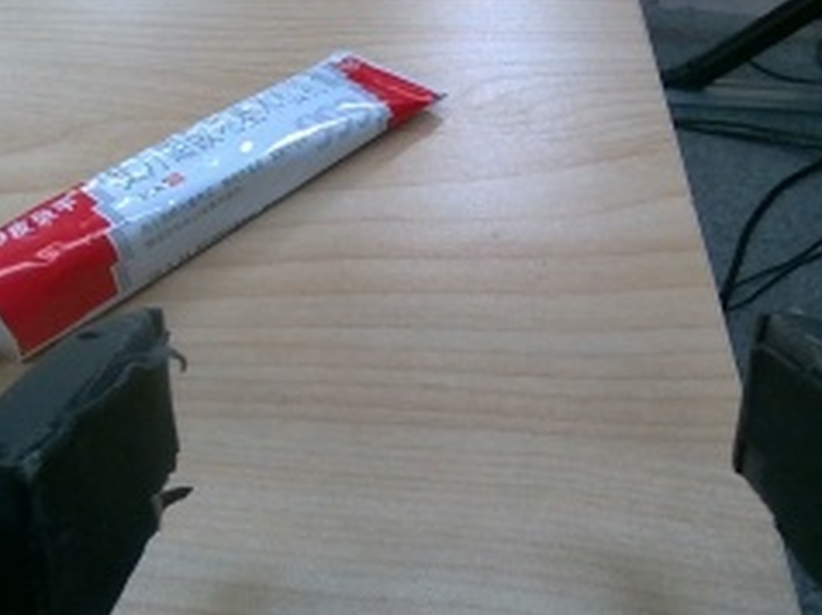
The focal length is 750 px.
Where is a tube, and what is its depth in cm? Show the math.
Position in the image: (167, 205)
Edge pixels: (118, 166), (175, 264)
Apparent span = sqrt((175 - 118)^2 + (264 - 166)^2) = 113 px
Physical span: about 2.3 cm
Distance from the camera = focal length * physical span / apparent span = 750 * 2.3 / 113 = 15.3 cm
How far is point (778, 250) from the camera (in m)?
1.047
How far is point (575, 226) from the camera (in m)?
0.165
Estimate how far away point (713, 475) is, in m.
0.126
